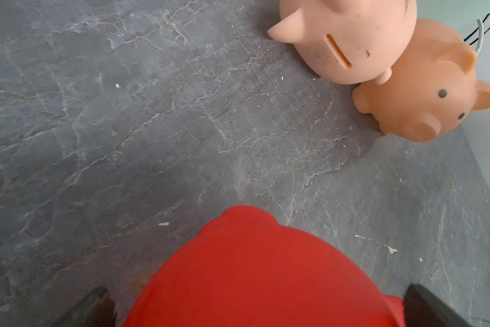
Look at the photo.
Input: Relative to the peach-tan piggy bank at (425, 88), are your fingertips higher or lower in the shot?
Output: Lower.
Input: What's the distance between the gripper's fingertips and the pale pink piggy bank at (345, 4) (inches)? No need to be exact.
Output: 7 in.
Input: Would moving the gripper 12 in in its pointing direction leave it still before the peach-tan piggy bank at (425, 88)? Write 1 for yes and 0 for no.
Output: 0
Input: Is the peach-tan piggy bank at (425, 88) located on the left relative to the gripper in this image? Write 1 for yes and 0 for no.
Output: 0
